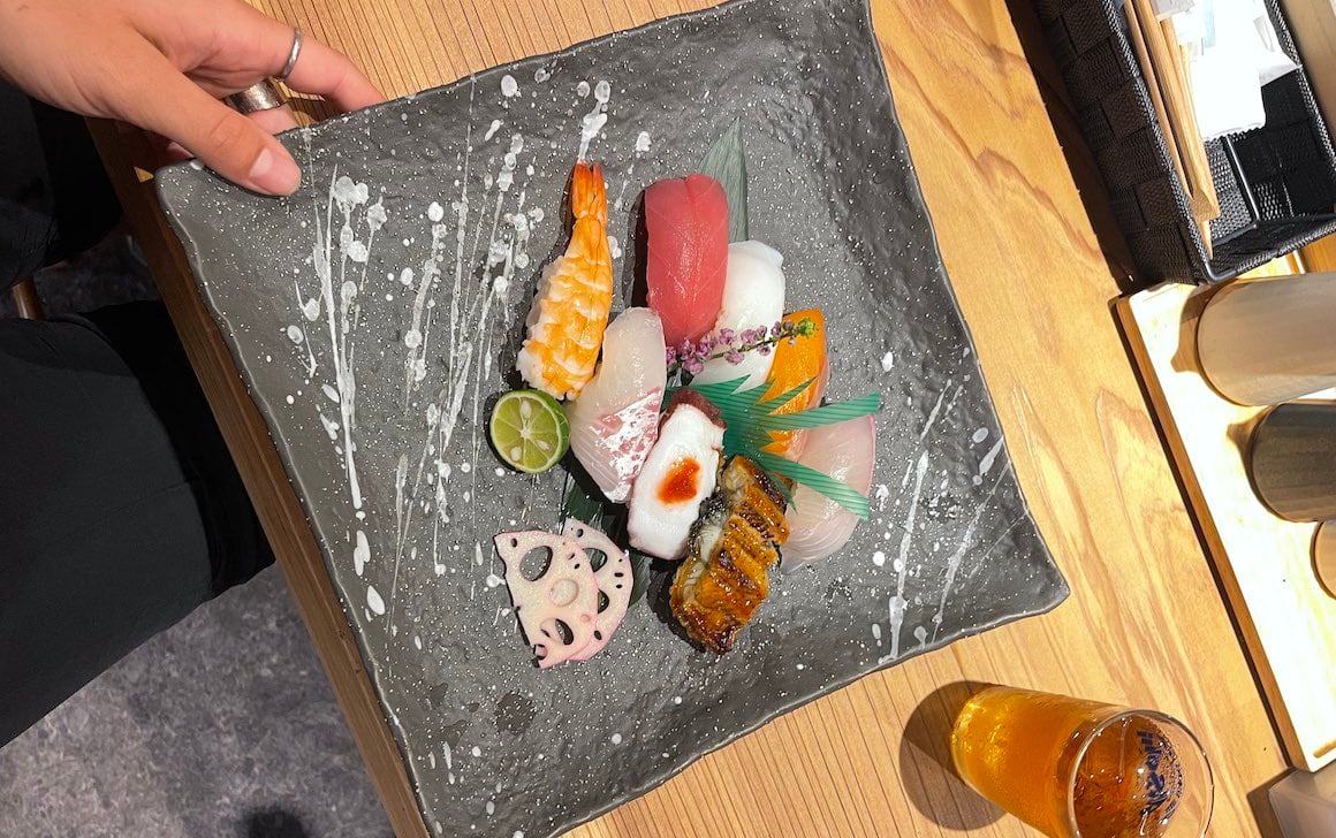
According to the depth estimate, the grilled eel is 43.8 centimeters from the camera.
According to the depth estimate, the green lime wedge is 44.2 centimeters from the camera.
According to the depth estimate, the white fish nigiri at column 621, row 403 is 44.0 centimeters from the camera.
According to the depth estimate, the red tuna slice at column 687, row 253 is 44.5 centimeters from the camera.
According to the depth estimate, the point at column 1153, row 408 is 53.1 centimeters from the camera.
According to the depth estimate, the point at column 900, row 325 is 49.3 centimeters from the camera.
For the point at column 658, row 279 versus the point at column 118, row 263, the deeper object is the point at column 118, row 263.
